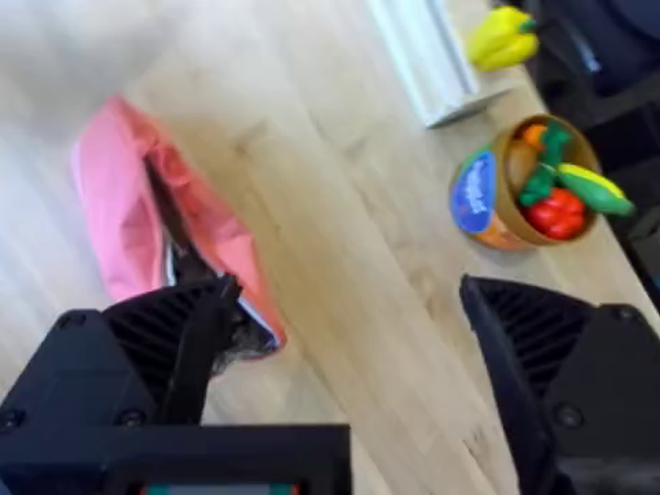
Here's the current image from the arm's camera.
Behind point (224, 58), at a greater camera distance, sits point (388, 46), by 8.5 cm.
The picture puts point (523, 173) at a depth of 48.8 cm.
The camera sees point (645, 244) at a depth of 204.4 cm.
